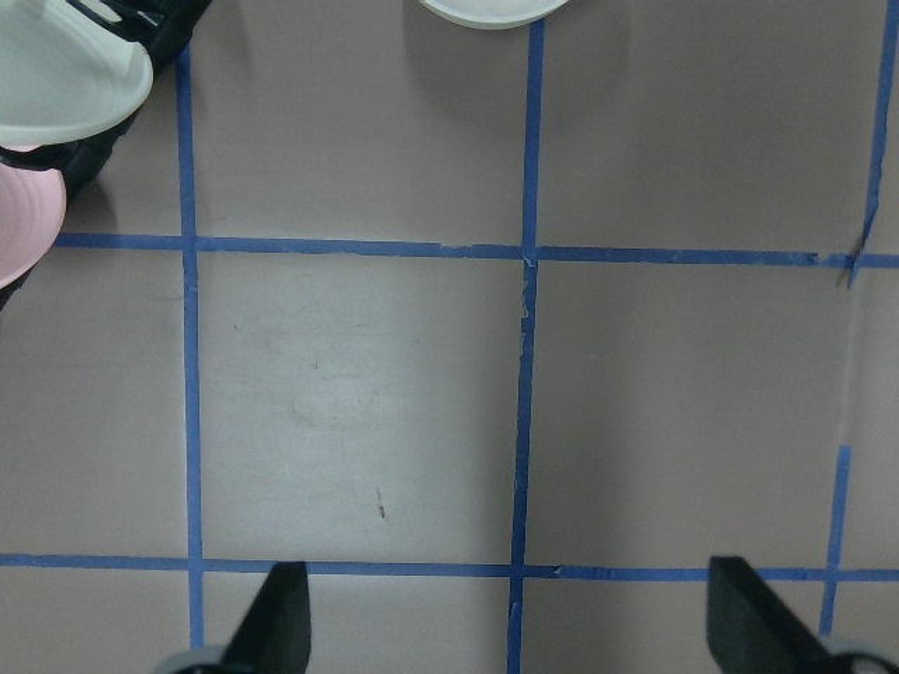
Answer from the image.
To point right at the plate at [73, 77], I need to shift 234 mm to the left and 186 mm up.
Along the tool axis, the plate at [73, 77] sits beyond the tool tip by 237 mm.
